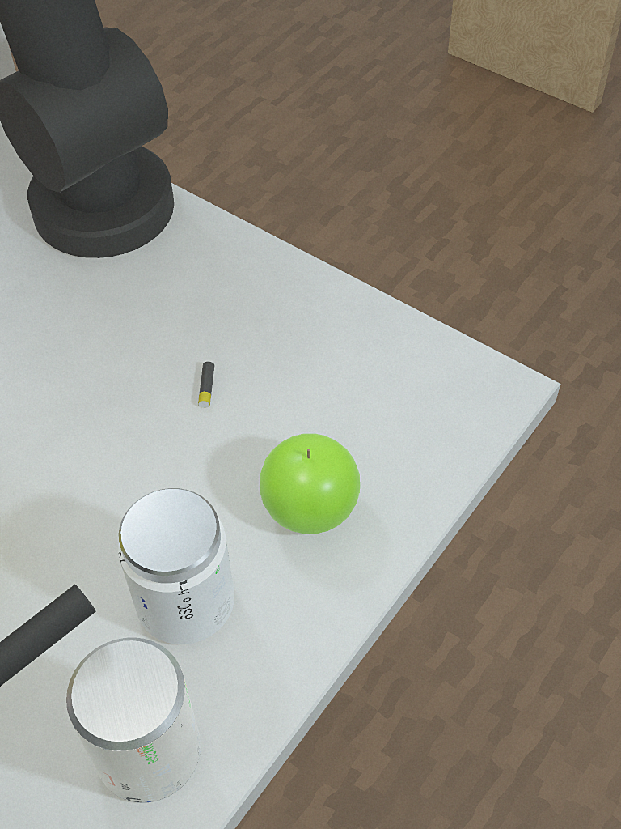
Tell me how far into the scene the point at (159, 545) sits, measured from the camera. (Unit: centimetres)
74.1
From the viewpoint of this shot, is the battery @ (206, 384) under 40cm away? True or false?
false
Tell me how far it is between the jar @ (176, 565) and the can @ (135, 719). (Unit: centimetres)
10.8
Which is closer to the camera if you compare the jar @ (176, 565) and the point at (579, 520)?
jar @ (176, 565)
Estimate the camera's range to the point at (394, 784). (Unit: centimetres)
134.8
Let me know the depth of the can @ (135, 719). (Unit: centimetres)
66.8
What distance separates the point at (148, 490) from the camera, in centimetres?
89.8
